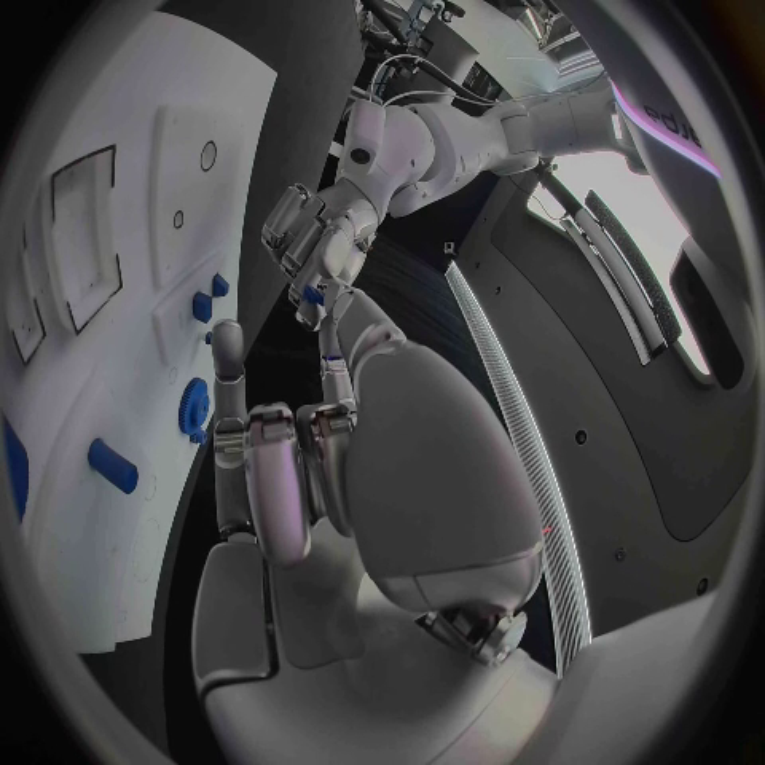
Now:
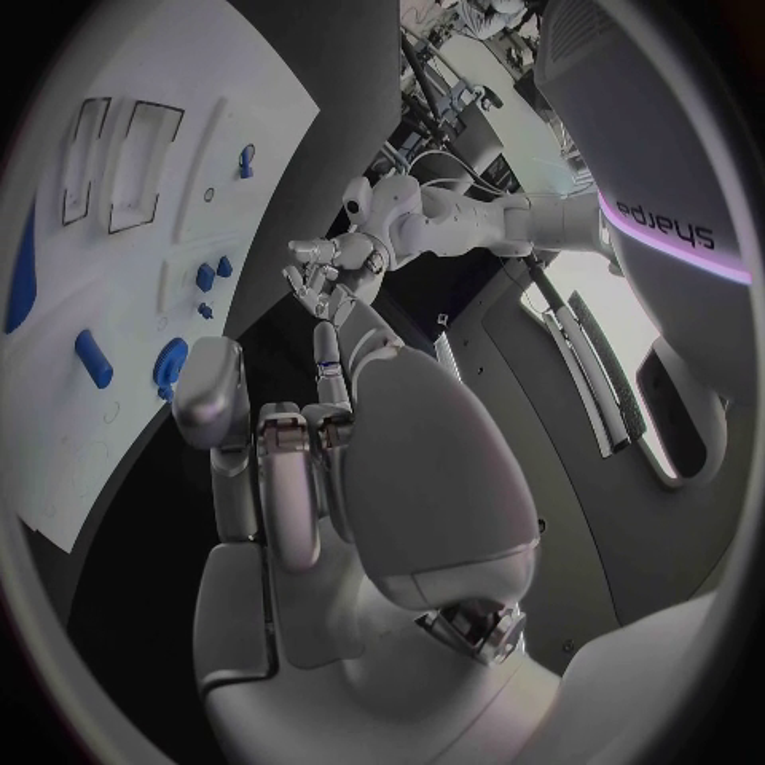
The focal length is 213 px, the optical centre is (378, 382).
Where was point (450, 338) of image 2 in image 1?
[460, 265]
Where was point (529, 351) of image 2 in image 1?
[546, 259]
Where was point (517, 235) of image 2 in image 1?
[521, 146]
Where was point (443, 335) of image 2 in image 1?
[453, 264]
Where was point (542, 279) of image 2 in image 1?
[553, 183]
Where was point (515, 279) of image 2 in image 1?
[519, 185]
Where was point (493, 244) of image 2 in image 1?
[498, 164]
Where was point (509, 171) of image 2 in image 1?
[487, 76]
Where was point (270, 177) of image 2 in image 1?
[242, 167]
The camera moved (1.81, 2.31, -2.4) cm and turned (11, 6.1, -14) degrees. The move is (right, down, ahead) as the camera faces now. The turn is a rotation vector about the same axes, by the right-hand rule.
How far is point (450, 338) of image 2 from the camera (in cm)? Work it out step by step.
Match in image 1: (460, 265)
Lens distortion: too large to triangulate
Depth by eye ≈ 267.1 cm
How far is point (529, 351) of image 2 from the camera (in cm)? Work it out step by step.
Match in image 1: (546, 259)
Lens distortion: too large to triangulate
Depth by eye ≈ 160.6 cm
